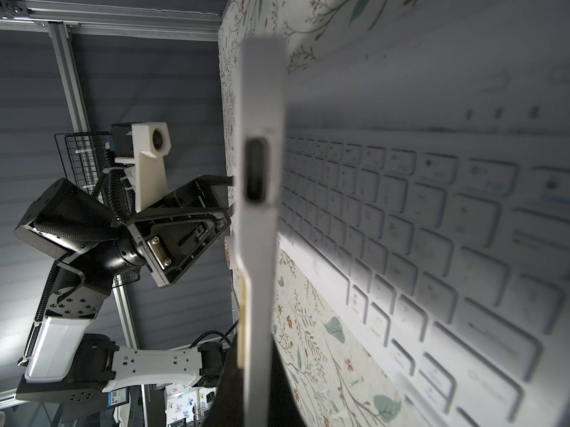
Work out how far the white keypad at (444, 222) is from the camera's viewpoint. 3.9 inches
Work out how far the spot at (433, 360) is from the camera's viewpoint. 4.3 inches
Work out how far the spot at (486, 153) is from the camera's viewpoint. 3.3 inches
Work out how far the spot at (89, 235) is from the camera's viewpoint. 8.8 inches
